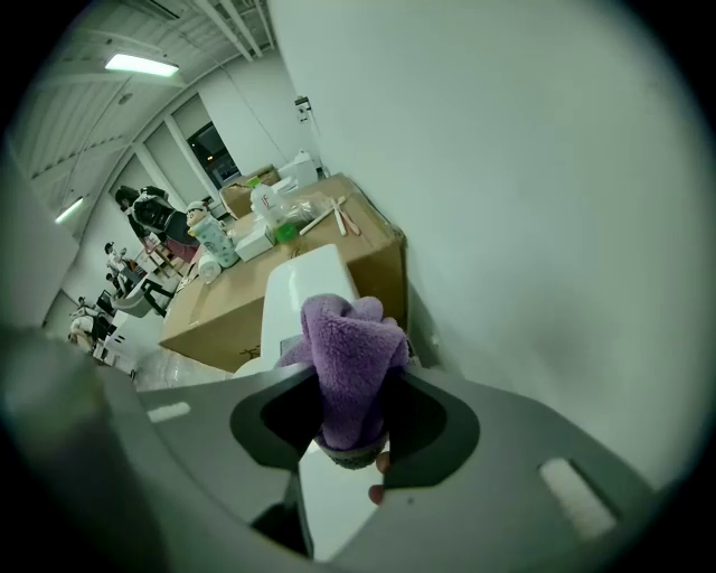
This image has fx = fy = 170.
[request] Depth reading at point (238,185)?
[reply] 207.5cm.
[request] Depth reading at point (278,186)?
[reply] 166.6cm.
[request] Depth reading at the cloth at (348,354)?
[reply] 7.7cm.
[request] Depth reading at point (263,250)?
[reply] 47.6cm.
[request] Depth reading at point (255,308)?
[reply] 37.1cm.
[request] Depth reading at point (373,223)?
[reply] 39.9cm.
